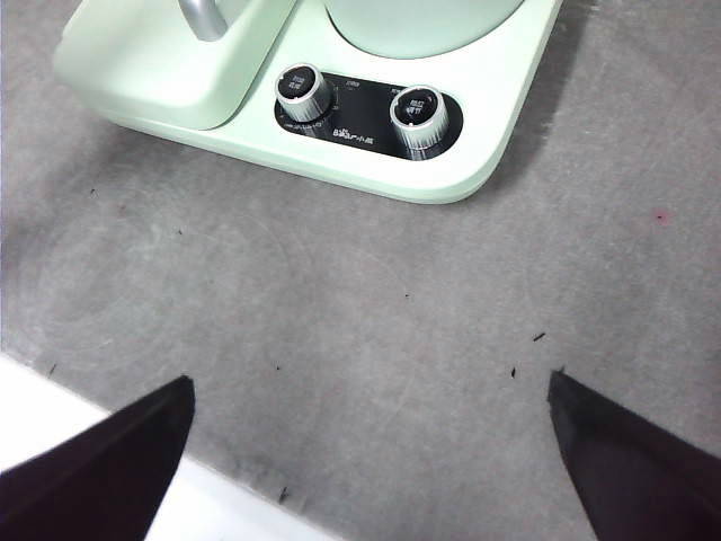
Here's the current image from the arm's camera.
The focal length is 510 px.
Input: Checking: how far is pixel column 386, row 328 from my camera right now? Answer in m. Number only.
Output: 0.338
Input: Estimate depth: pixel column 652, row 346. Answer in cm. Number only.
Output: 29.3
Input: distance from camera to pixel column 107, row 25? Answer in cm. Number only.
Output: 38.7
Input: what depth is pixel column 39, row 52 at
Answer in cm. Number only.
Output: 55.1
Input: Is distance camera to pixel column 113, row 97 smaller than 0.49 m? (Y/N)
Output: Y
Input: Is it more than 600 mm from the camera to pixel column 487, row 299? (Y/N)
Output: N
